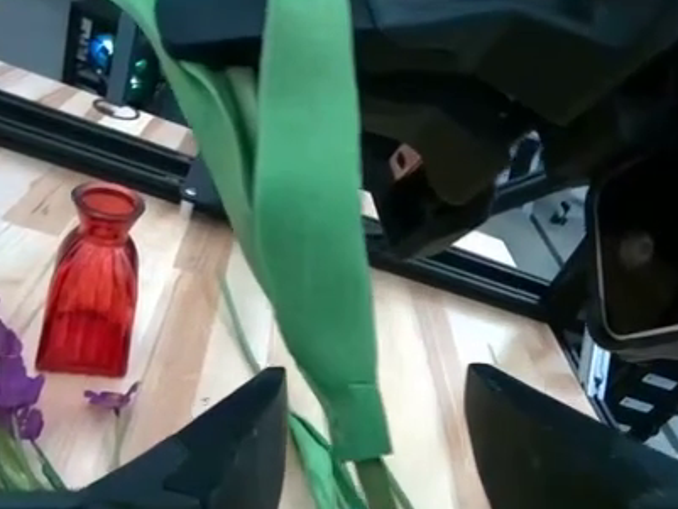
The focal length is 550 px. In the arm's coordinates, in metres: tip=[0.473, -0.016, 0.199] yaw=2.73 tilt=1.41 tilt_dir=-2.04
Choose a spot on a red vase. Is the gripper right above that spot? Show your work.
Red vase: at (92, 281)
Where the gripper would land: below the image
Error right in the image ≈ -0.109 m
Error up in the image ≈ 0.182 m
Image right, in the arm's axes = (cos(yaw), sin(yaw)) = (cos(2.73), sin(2.73)) = (-0.916, 0.400)
Image up, in the arm's axes = (-sin(yaw), cos(yaw)) = (-0.400, -0.916)
Move = error right × image right + error up × image up = -0.109 × (-0.916, 0.400) + 0.182 × (-0.400, -0.916) = (0.027, -0.210) m
New position = tip + move = (0.473, -0.016) + (0.027, -0.210) = (0.500, -0.226) m
Length of the move = √(0.027² + (-0.210)²) = 0.212 m
Lined up (within 0.02 m)? 0.212 ≥ 0.02, so no
